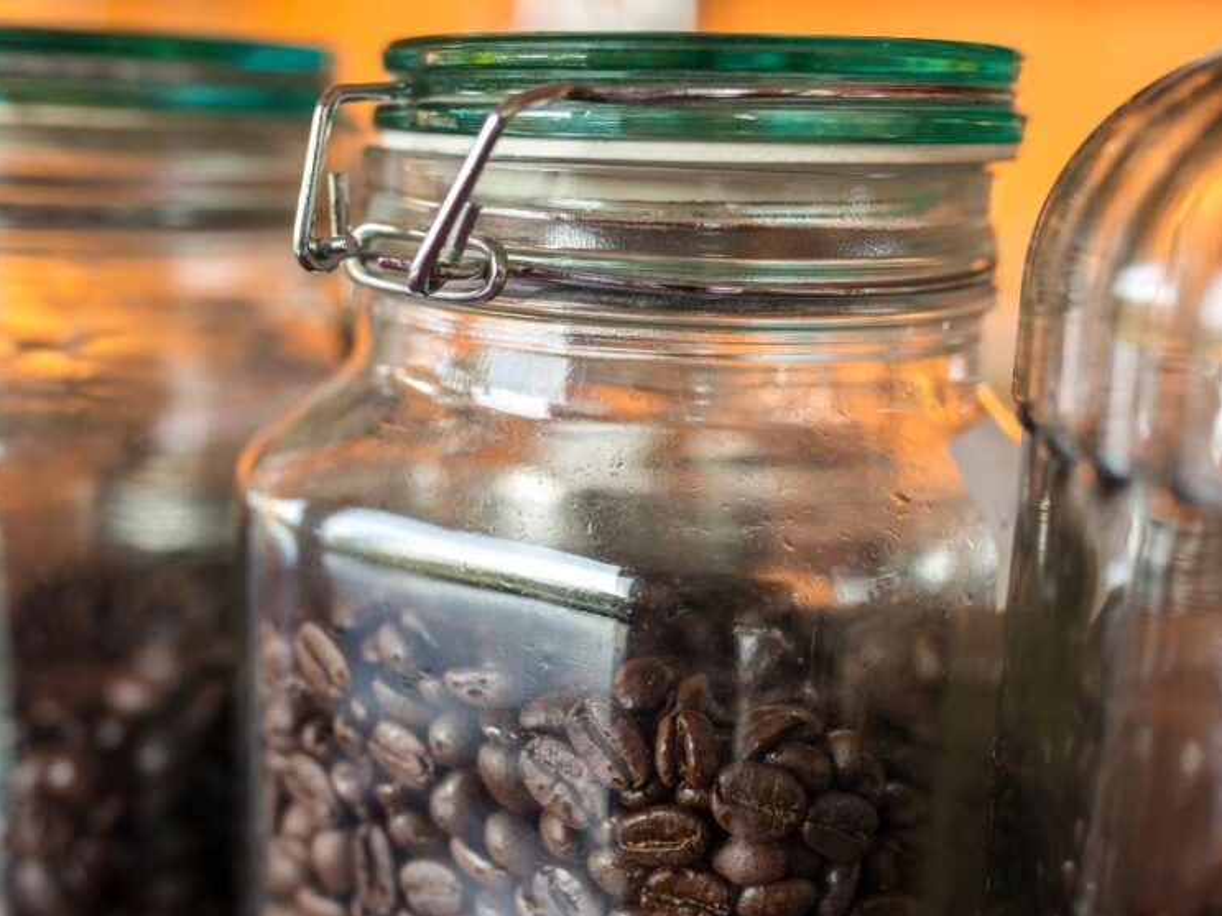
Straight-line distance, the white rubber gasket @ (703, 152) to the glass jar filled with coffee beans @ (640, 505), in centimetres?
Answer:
roughly 4.9 cm
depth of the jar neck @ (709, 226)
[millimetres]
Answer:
roughly 333 mm
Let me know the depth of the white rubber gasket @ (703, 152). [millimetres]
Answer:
roughly 329 mm
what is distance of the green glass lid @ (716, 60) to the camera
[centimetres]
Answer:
roughly 32.3 cm
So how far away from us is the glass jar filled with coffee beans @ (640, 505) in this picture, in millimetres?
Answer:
roughly 338 mm
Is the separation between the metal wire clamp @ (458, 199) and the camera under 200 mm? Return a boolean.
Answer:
false
